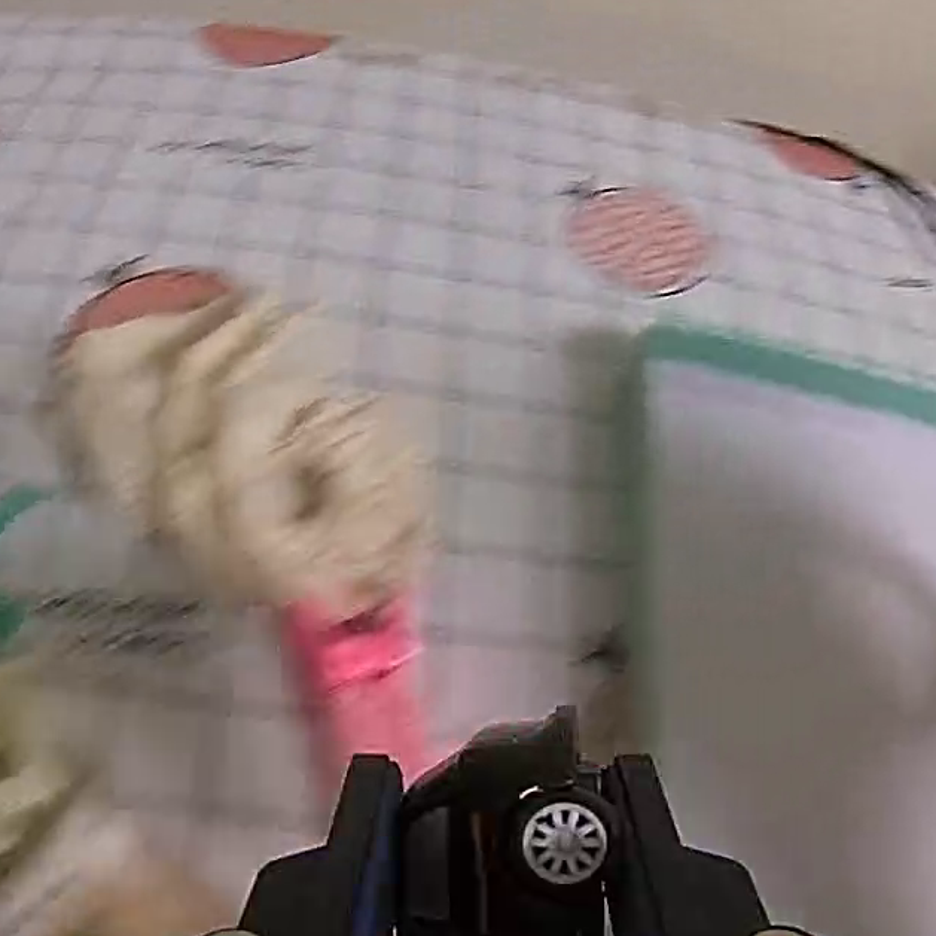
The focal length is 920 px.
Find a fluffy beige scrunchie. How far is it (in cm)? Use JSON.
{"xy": [284, 490], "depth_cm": 24.1}
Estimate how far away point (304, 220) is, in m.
0.323
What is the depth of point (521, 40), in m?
0.436
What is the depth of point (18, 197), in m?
0.297
